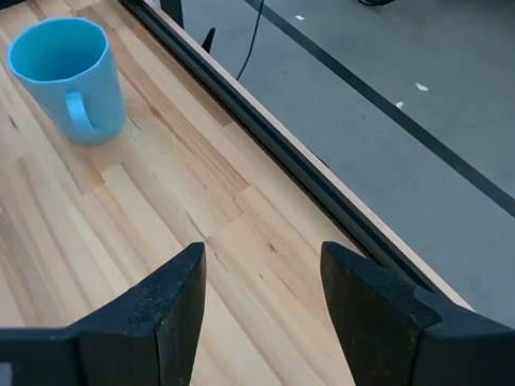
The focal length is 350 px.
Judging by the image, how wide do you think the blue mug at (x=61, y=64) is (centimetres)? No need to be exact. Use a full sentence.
Side to side, the width of the blue mug at (x=61, y=64) is about 8cm.
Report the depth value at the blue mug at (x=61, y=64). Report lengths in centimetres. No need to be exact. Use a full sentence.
The blue mug at (x=61, y=64) lies at roughly 36cm from the camera.
